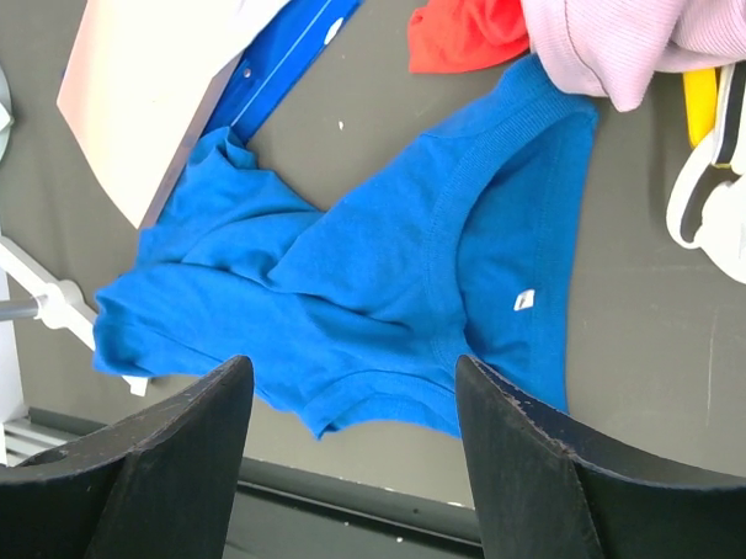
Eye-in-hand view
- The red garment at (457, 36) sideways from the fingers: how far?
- right by 2.6 inches
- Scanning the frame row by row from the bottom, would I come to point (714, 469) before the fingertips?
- yes
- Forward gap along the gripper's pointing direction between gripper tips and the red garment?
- about 10.2 inches
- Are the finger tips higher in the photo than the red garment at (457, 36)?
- no
